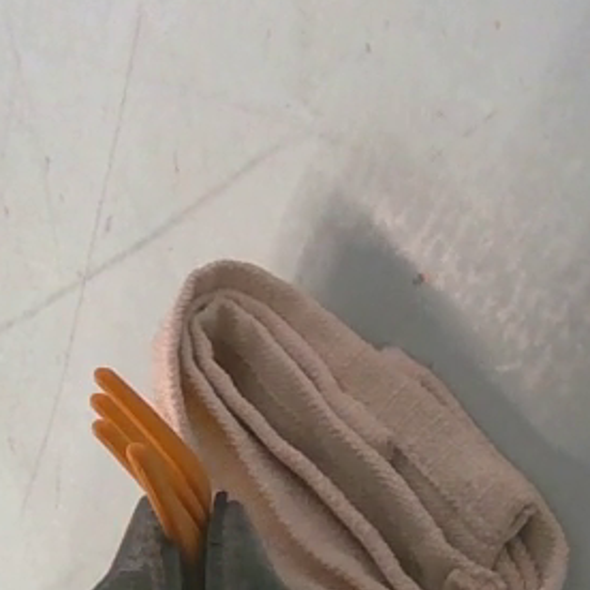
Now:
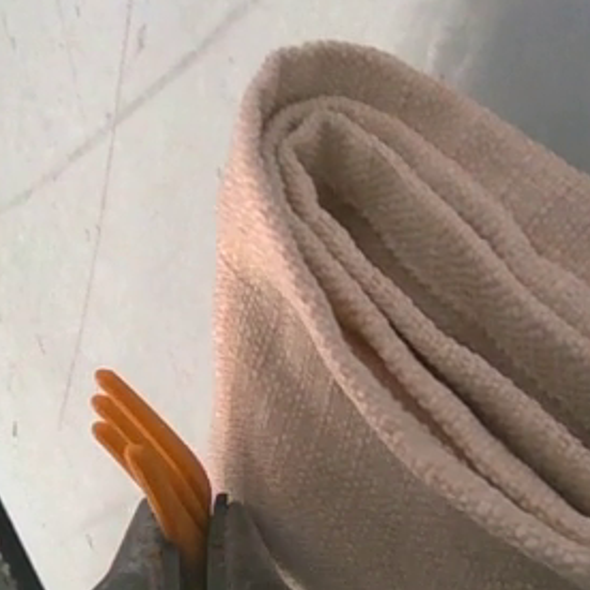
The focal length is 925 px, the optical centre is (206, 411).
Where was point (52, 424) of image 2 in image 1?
[15, 511]
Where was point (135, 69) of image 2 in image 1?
[102, 244]
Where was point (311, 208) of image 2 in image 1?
[207, 361]
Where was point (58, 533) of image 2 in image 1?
out of view
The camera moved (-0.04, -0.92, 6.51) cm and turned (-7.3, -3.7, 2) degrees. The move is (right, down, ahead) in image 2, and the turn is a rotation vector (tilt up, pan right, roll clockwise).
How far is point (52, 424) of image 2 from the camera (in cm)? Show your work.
In image 1: (15, 511)
Lens distortion: small
Corrected for the turn = (15, 511) rotated by (7.3, 3.7, -2) degrees = (79, 398)
Parallax in x = 79 − 52 = 27 px
Pixels from centre = 79 − 206 = -127 px
Depth = (focal length × move right − pixels from centre × move ahead) / parallax = (925 × (-0.04) − (-127) × 6.51) / 27 = (-37 − (-826.77)) / 27 = 789.77 / 27 = 29.3 cm
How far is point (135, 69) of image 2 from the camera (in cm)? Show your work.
In image 1: (102, 244)
Lens distortion: small
Corrected for the turn = (102, 244) rotated by (7.3, 3.7, -2) degrees = (152, 123)
Parallax in y = 123 − 69 = 54 px
Pixels from centre = 123 − 411 = -288 px
Depth = (focal length × move down − pixels from centre × move ahead) / parallax = (925 × (-0.92) − (-288) × 6.51) / 54 = (-851 − (-1874.88)) / 54 = 1023.88 / 54 = 19.0 cm
